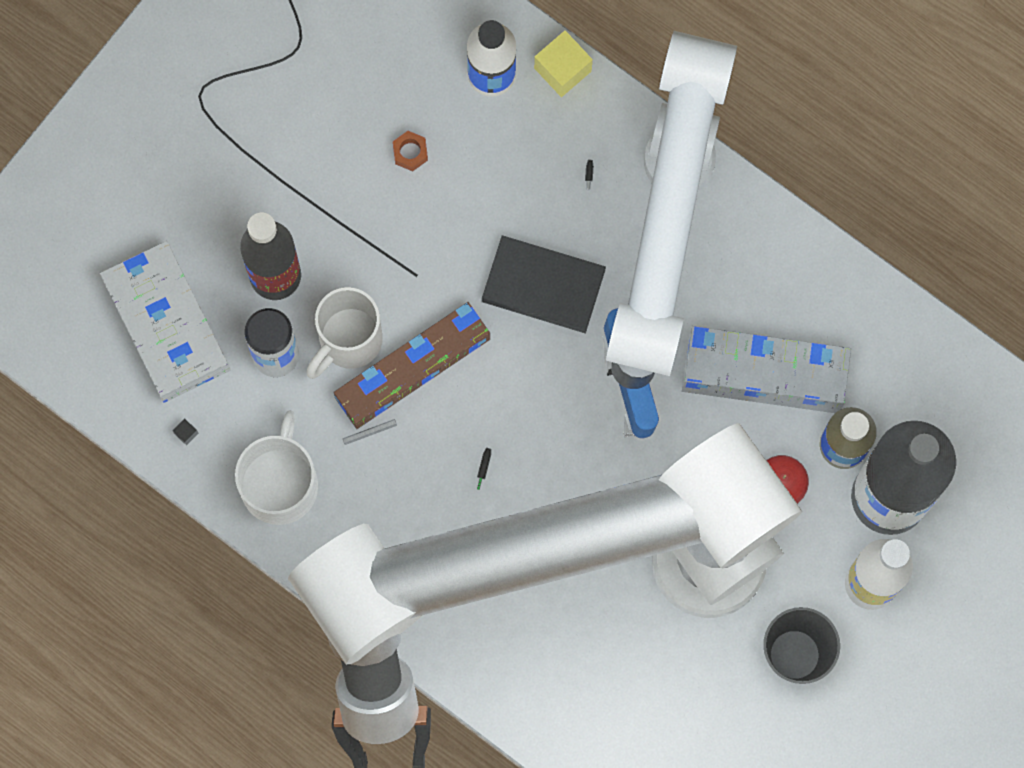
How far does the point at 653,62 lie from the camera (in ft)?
15.06

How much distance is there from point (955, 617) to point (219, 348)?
886mm

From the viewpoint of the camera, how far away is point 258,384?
148.52 inches

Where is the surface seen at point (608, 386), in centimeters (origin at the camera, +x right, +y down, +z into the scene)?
(11.0, 0.3, 377.4)

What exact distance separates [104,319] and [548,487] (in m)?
0.55

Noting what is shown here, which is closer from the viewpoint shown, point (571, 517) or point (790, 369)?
point (571, 517)

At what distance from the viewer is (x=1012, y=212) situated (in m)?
4.55

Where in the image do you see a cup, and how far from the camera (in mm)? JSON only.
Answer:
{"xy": [801, 645], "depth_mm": 3713}

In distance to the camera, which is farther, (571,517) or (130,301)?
(130,301)

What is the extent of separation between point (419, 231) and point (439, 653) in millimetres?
489

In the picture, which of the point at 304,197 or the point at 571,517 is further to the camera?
the point at 304,197

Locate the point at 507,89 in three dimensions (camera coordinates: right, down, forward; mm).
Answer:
(-5, -342, 3837)

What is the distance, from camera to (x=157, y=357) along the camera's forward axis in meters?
3.74

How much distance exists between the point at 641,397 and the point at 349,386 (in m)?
0.39

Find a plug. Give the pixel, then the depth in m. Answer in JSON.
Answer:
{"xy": [484, 466], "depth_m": 3.745}

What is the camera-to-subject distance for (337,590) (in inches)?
130.42

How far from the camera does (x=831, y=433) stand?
144.61 inches

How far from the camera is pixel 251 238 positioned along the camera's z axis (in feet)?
11.79

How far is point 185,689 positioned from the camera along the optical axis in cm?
441.5
